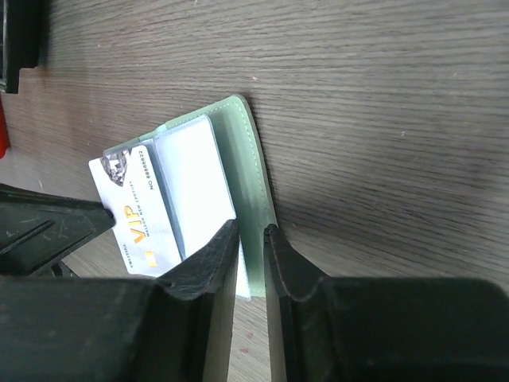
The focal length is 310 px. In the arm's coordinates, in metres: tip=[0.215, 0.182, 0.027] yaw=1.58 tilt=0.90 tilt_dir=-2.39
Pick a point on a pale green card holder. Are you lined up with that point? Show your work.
Pale green card holder: pixel (239, 146)
Going straight down, the gripper lands at: (259, 224)
Offset right in the picture: about -0.013 m
Offset up in the picture: about 0.037 m
Picture right, in the arm's axes = (cos(yaw), sin(yaw)) = (cos(1.58), sin(1.58)) = (-0.009, 1.000)
Picture up, in the arm's axes = (-sin(yaw), cos(yaw)) = (-1.000, -0.009)
Move = offset right * picture right + offset up * picture up = -0.013 * (-0.009, 1.000) + 0.037 * (-1.000, -0.009) = (-0.037, -0.013) m
Target = tip + move = (0.215, 0.182) + (-0.037, -0.013) = (0.178, 0.169) m
Length of the move = sqrt((-0.037)^2 + (-0.013)^2) = 0.039 m
Lined up (within 0.02 m)? 0.039 >= 0.02, so no
